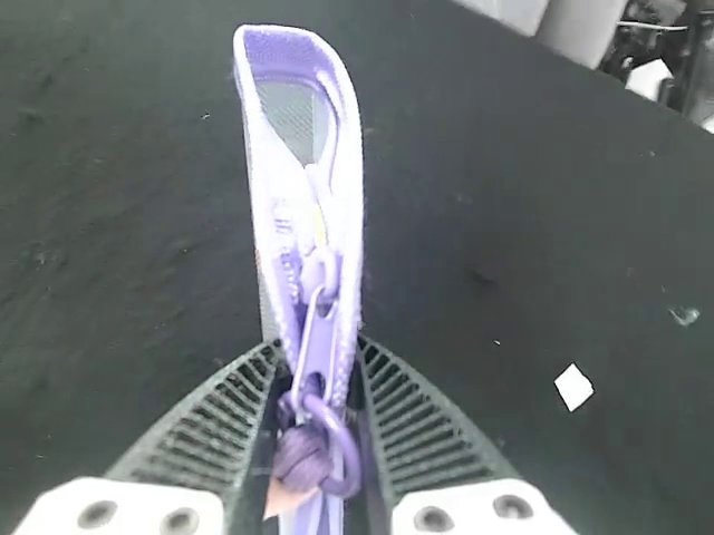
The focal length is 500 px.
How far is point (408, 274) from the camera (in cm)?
35.7
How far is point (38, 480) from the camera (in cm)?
29.3
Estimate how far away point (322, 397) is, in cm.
11.7
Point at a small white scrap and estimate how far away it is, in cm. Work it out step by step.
Position in the image: (573, 388)
Edge pixels: (560, 398), (586, 375)
Size in pixels = sqrt((586 - 560)^2 + (398 - 375)^2) = 35 px
Actual size ≈ 2.5 cm
Depth = focal length * actual size / size in pixels = 500 * 2.5 / 35 = 35.7 cm
